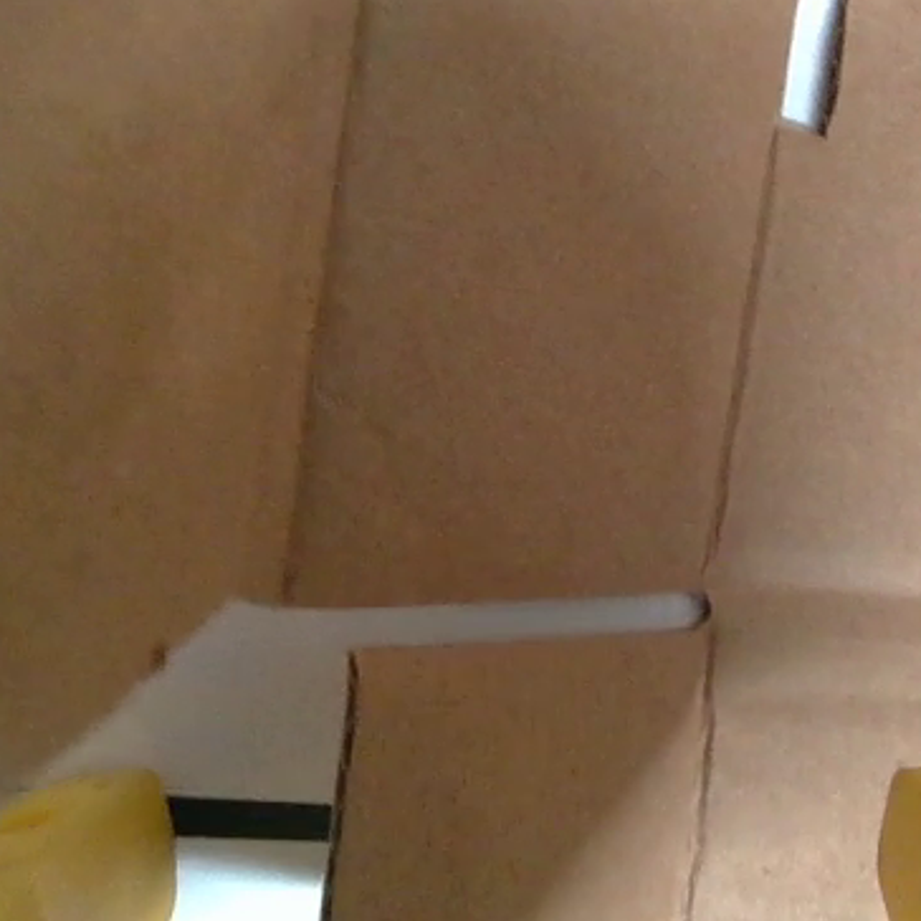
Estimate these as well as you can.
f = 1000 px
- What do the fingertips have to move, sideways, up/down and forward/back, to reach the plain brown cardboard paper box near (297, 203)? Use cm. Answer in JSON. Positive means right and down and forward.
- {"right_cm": -2, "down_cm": -5, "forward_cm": 2}
